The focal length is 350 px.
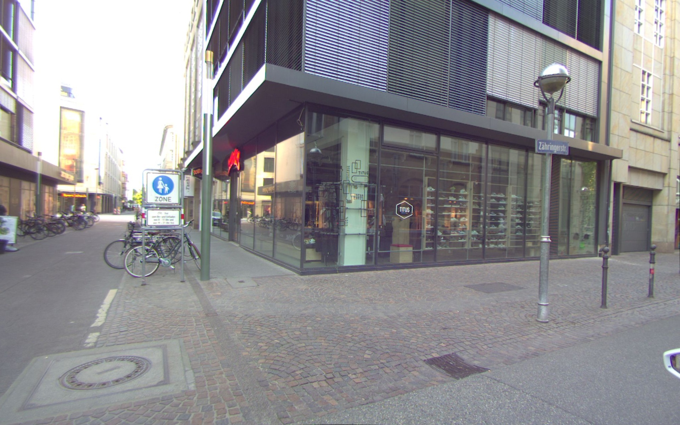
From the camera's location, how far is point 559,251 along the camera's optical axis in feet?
49.2

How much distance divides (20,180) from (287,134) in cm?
2535

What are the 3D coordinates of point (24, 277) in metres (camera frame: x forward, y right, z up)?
(7.39, -6.75, -1.26)

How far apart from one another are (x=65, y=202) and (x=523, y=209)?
235 feet

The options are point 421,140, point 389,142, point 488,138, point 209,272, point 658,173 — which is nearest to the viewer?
point 209,272

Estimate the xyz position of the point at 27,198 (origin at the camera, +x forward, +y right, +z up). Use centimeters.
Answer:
(2683, -2424, 119)

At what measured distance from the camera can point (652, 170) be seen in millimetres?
17429

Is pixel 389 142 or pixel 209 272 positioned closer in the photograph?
pixel 209 272

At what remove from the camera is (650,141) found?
55.2ft

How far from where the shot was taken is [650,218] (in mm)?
18084

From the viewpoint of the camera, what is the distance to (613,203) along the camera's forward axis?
1565 cm

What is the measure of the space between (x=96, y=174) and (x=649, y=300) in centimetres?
7237

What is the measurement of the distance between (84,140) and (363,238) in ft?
217

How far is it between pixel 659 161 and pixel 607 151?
7187mm

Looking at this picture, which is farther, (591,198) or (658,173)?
(658,173)

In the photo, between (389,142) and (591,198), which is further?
(591,198)

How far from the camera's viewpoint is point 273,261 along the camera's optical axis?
9.48 metres

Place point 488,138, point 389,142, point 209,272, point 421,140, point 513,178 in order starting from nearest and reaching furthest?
point 209,272
point 389,142
point 421,140
point 488,138
point 513,178

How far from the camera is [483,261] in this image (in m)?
10.8

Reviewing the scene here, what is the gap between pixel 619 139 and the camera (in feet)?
49.8

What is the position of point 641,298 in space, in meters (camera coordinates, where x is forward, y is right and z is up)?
(6.94, 5.95, -1.58)

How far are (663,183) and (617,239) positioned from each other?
418cm

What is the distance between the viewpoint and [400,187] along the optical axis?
61.2 feet
